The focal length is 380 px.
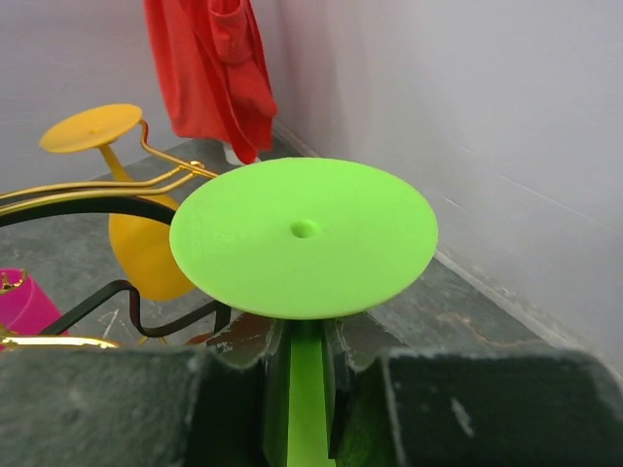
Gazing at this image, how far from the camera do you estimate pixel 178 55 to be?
1.759 feet

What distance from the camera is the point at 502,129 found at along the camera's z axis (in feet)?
1.091

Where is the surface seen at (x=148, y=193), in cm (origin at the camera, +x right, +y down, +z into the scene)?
(-9.7, -2.5, 22.6)

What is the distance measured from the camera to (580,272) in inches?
13.08

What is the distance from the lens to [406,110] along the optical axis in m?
0.423

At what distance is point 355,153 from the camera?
55.2 centimetres

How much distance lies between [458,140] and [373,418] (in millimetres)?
376

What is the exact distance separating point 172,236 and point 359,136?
0.456m

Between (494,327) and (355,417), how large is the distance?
408 millimetres

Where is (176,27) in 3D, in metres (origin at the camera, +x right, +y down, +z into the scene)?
(-0.180, -0.277, 0.504)

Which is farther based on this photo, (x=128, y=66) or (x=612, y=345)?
(x=128, y=66)

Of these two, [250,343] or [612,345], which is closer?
[250,343]

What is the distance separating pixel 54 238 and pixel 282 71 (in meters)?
0.457

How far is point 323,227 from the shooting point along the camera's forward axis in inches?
4.08

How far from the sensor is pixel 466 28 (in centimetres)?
32.0

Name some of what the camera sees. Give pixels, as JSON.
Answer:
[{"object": "green wine glass", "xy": [304, 233]}]

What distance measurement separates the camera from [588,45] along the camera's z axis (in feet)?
0.830

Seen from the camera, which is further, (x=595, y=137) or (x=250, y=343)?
(x=595, y=137)
